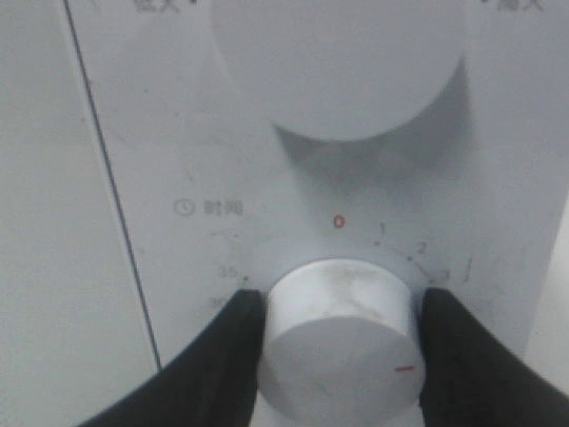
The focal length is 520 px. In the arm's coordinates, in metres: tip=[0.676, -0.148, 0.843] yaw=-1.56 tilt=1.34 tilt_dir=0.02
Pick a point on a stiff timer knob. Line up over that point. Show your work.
Stiff timer knob: pixel (334, 343)
Going straight down, the gripper lands at: (338, 327)
Offset right in the picture ≈ -0.001 m
Offset up in the picture ≈ -0.012 m
Picture right, in the arm's axes = (cos(yaw), sin(yaw)) = (cos(-1.56), sin(-1.56)) = (0.011, -1.000)
Picture up, in the arm's axes = (-sin(yaw), cos(yaw)) = (1.000, 0.011)
Move = offset right * picture right + offset up * picture up = -0.001 * (0.011, -1.000) + (-0.012) * (1.000, 0.011) = (-0.012, 0.001) m
Target = tip + move = (0.676, -0.148) + (-0.012, 0.001) = (0.664, -0.147) m
Length of the move = sqrt((-0.012)^2 + 0.001^2) = 0.012 m
Lined up already (within 0.02 m)? 0.012 < 0.02, so yes
